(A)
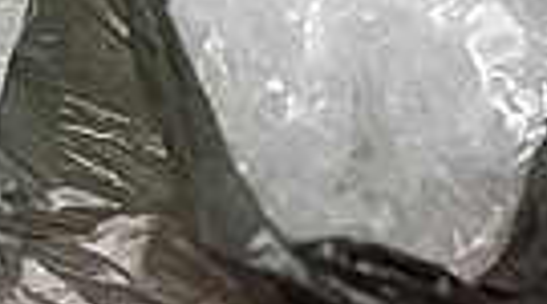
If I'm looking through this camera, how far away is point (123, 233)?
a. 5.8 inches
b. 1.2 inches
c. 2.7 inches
a. 5.8 inches
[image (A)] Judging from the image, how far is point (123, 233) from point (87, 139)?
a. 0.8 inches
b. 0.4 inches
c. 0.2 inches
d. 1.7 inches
d. 1.7 inches
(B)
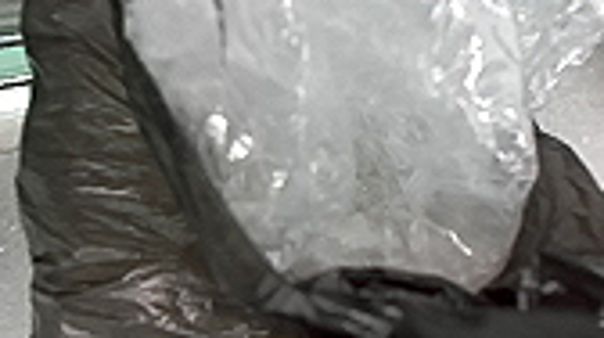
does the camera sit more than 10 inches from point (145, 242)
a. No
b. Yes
a. No
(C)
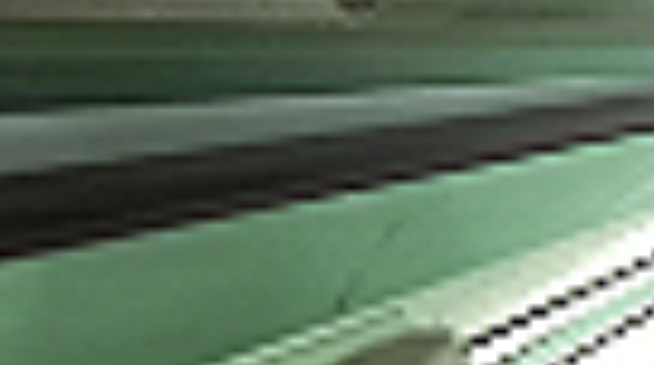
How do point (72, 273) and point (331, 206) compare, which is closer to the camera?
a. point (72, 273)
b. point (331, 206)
a. point (72, 273)
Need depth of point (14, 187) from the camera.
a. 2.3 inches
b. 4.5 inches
b. 4.5 inches
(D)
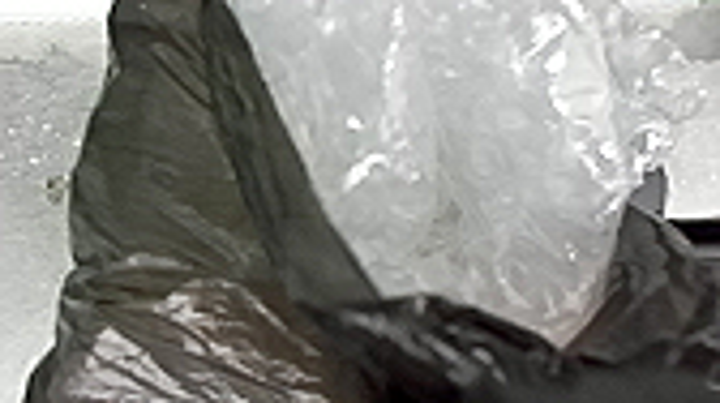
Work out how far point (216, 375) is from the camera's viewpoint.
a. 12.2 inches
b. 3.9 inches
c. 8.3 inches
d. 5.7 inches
d. 5.7 inches
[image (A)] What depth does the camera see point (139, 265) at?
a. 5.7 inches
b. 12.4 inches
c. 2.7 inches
a. 5.7 inches
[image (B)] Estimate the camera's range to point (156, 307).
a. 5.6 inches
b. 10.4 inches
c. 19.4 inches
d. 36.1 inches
a. 5.6 inches
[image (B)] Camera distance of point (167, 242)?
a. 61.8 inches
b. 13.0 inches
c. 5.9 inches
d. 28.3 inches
c. 5.9 inches
